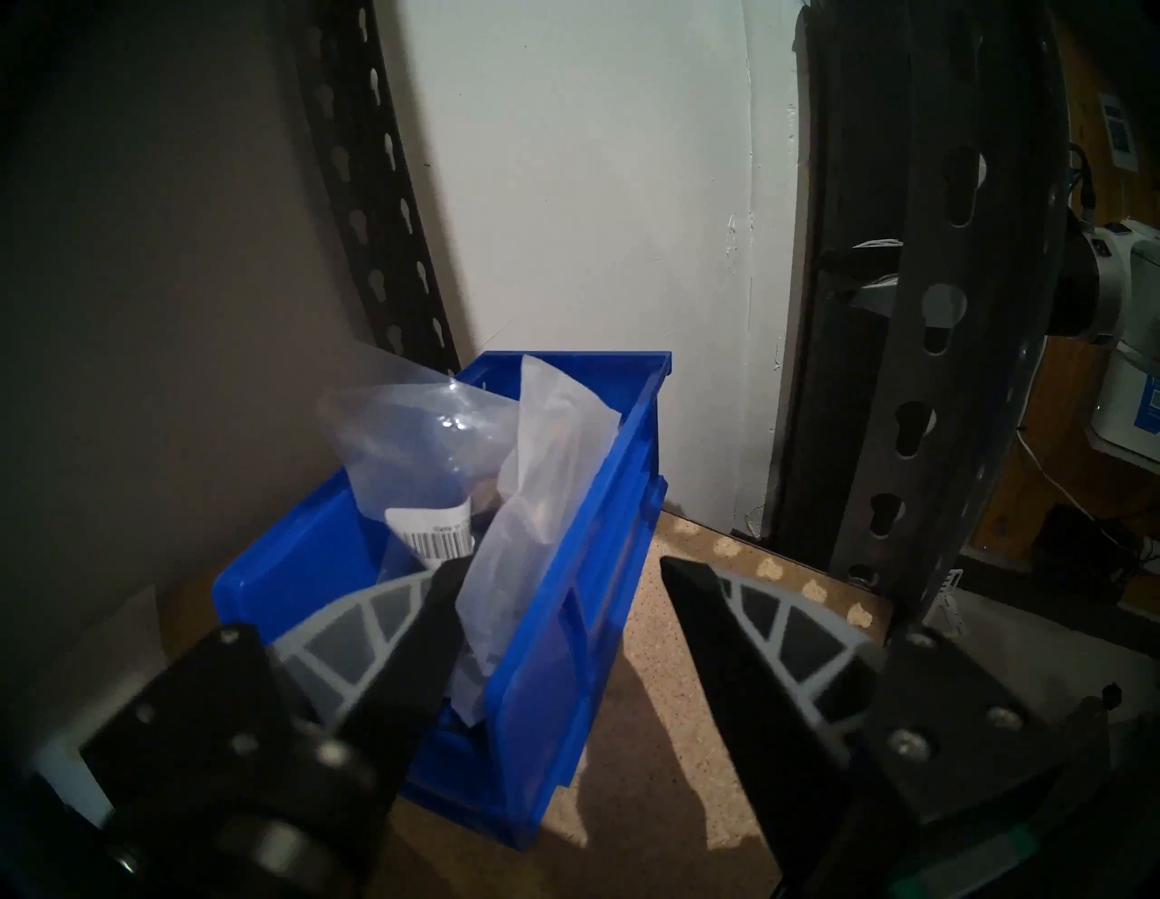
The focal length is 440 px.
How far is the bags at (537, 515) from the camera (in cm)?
11.8
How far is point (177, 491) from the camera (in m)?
0.225
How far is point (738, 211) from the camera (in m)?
0.675
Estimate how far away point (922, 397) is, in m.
0.127
